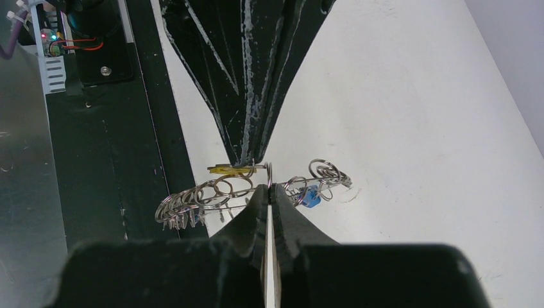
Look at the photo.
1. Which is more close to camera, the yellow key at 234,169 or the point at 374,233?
yellow key at 234,169
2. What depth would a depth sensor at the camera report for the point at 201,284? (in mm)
30
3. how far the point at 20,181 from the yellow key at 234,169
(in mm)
360
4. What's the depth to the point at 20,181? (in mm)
343
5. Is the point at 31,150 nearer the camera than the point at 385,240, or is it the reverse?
point at 31,150
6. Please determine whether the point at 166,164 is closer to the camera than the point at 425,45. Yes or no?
yes
